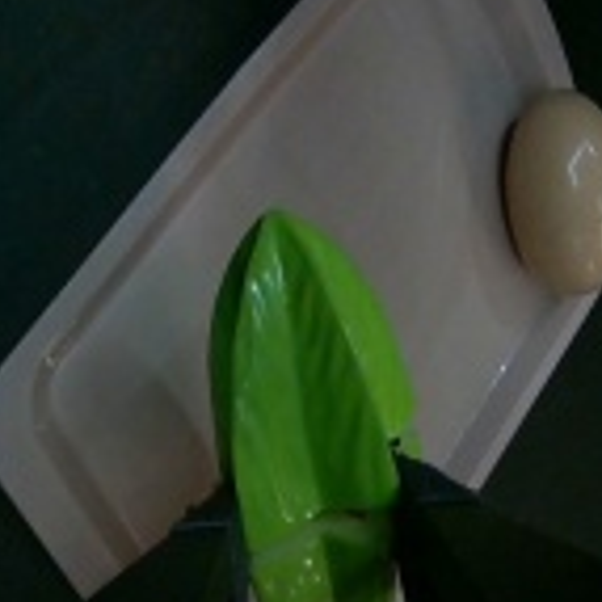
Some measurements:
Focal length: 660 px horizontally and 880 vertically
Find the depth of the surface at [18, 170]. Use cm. The depth is 17.3 centimetres.
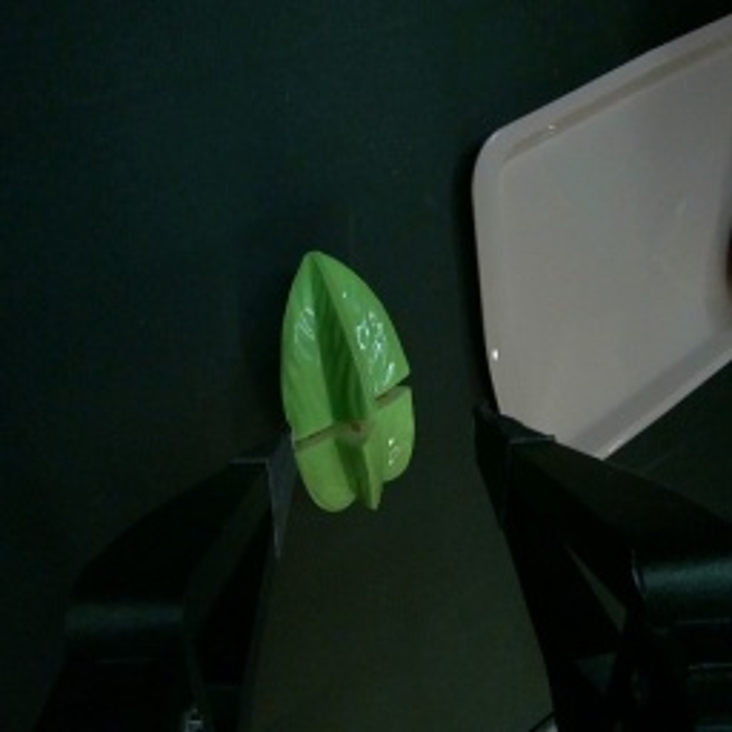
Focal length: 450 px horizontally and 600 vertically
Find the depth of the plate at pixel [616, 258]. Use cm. The depth is 23.9 centimetres.
